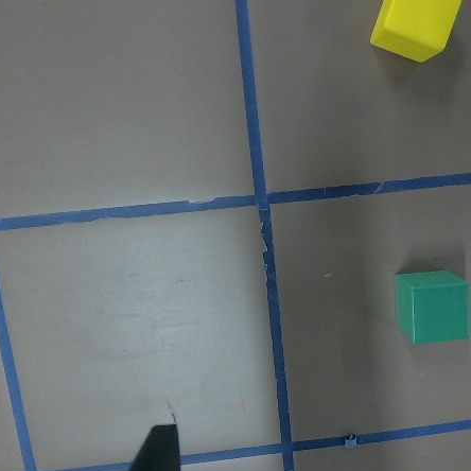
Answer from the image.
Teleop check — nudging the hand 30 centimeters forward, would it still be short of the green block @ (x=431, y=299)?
No.

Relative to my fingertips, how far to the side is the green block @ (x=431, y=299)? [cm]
Right 10.3 centimeters.

